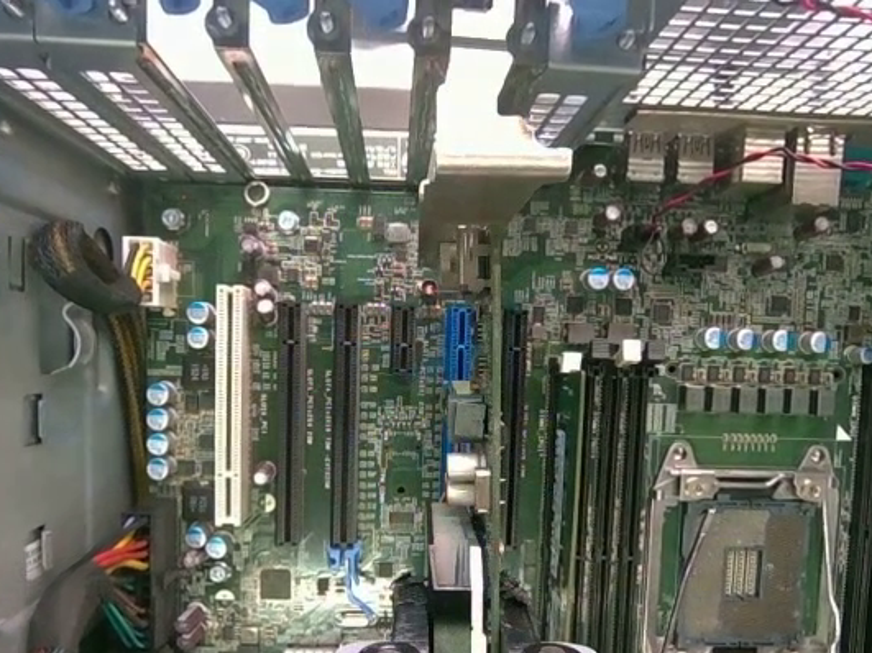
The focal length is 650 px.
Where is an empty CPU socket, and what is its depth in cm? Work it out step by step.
Pixel: (738, 566)
Endpoints: (737, 648), (743, 466)
Span in pixels = sqrt((743 - 737)^2 + (648 - 466)^2) = 182 px
Real span: about 7.4 cm
Depth = focal length * real span / span in pixels = 650 * 7.4 / 182 = 26.4 cm
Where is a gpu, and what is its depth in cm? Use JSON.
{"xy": [457, 630], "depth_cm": 12.9}
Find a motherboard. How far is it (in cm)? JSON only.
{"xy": [378, 494], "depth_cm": 24.6}
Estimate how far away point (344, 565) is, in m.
0.244
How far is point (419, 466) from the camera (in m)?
0.246
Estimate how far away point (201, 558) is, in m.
0.237
